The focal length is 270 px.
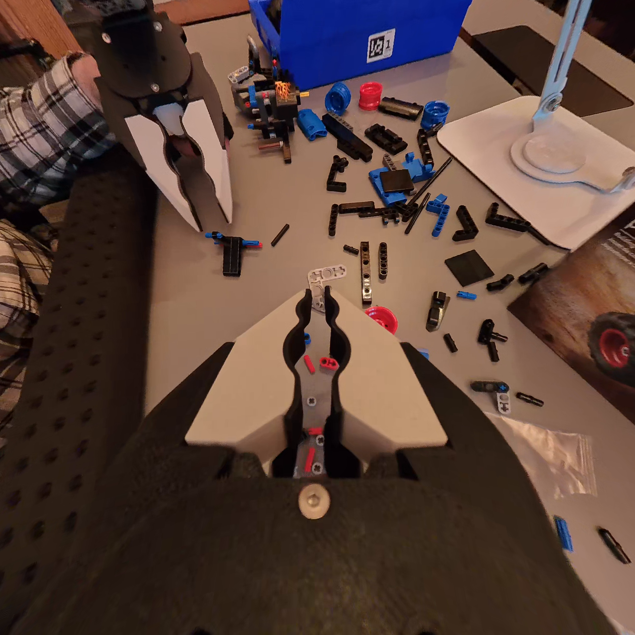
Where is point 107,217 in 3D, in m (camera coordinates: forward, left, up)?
(0.289, 0.228, 0.108)

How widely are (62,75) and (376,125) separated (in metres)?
0.352

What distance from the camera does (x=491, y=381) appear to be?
0.200 metres

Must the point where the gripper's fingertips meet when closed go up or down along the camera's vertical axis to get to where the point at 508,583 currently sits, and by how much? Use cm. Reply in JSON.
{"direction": "down", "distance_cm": 5.5}

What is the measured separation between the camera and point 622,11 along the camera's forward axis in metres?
1.365

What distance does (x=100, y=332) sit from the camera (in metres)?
0.230

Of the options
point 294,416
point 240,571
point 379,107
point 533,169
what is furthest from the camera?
point 379,107

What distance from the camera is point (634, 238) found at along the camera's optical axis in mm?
139

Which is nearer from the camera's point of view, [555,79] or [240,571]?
[240,571]

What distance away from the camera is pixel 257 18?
0.415 meters

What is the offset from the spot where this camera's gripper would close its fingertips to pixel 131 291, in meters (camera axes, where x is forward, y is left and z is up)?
(0.098, 0.176, 0.010)

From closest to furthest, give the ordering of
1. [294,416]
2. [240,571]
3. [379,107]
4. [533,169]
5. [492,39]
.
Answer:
[240,571]
[294,416]
[533,169]
[379,107]
[492,39]

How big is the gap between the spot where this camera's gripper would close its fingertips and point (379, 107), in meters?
0.360

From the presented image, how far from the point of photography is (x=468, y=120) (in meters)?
0.345

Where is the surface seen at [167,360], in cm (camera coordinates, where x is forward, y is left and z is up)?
(23.6, 13.3, -3.9)

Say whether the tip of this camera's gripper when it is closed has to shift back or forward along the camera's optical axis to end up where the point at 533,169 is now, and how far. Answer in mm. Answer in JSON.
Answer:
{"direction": "forward", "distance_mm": 140}

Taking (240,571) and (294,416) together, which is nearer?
(240,571)

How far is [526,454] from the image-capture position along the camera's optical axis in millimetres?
186

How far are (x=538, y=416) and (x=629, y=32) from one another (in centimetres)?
233.4

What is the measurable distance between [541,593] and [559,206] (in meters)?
0.354

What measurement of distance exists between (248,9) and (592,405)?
0.858 metres

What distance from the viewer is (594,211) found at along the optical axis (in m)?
0.268

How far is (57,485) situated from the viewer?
0.181m

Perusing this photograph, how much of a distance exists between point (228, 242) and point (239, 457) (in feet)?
0.825

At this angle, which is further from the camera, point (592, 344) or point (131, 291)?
point (131, 291)

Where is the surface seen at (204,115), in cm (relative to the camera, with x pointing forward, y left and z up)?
(23.7, 10.1, 17.9)

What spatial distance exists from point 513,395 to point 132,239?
0.377m
